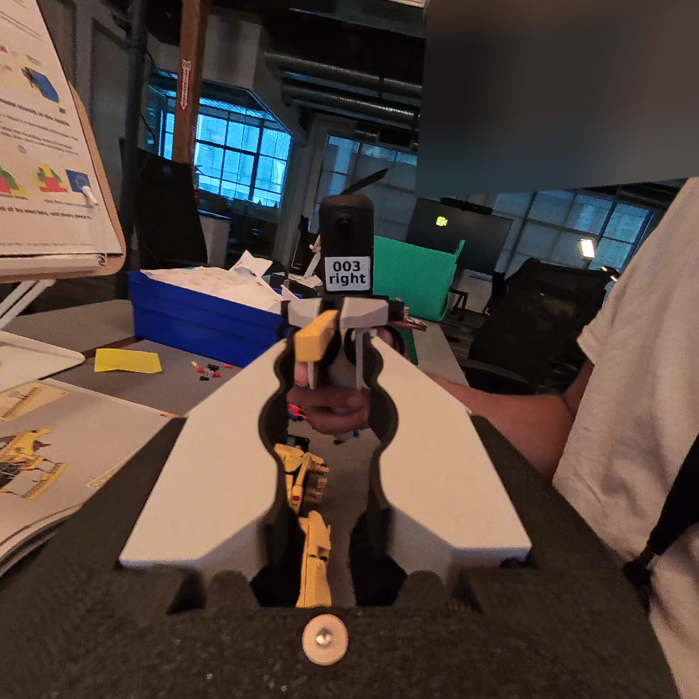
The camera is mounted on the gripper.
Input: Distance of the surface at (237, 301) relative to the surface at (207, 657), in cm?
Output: 60.4 cm
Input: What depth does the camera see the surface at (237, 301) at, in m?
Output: 0.615 m
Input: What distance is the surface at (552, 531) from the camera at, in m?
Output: 0.067 m
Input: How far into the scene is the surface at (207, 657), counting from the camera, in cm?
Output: 4.4 cm
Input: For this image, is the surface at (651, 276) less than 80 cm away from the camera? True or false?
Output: true
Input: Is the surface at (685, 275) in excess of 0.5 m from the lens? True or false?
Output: false
